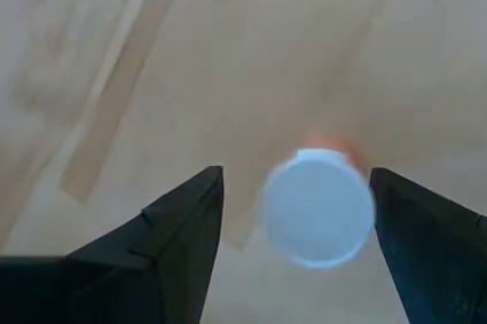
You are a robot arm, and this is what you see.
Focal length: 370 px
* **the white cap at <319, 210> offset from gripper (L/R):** right 2 mm
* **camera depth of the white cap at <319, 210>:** 89 mm
